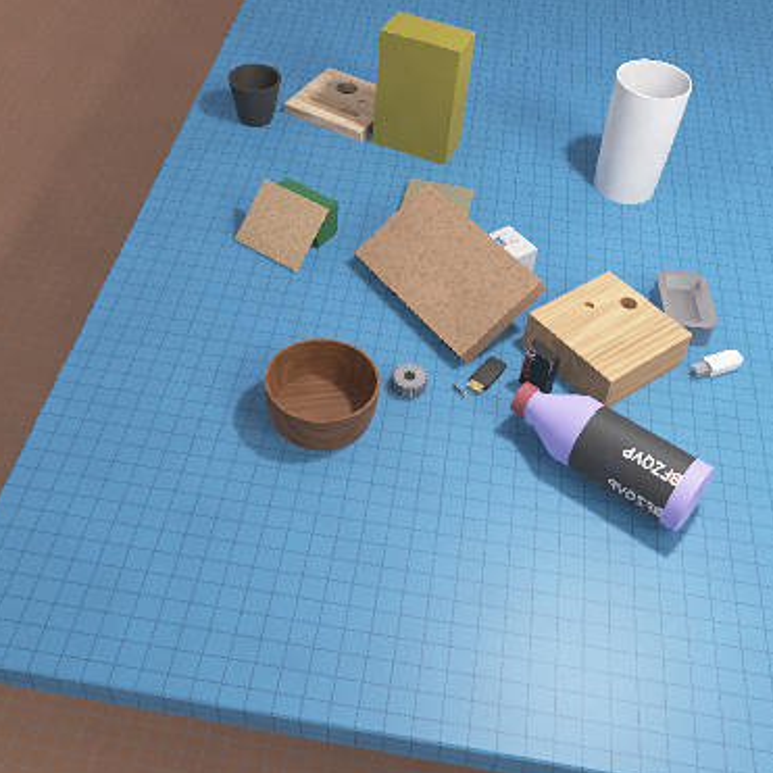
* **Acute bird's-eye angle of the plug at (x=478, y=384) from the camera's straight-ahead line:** 31 degrees
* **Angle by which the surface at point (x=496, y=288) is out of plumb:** 58 degrees
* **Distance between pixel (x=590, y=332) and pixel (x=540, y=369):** 7cm
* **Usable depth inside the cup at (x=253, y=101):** 5cm
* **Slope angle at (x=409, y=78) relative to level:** 90 degrees
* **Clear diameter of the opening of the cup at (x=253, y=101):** 6cm
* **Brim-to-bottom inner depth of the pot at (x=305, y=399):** 4cm
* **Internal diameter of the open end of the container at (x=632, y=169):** 8cm
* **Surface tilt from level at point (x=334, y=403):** 0 degrees
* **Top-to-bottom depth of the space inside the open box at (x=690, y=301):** 2cm
